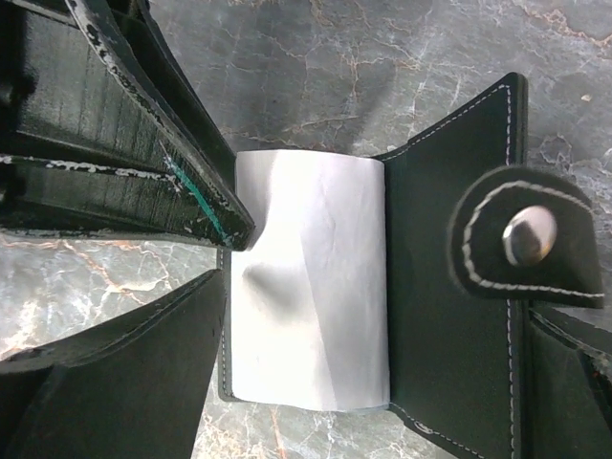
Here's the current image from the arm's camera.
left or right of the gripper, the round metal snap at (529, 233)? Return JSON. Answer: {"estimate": "right"}
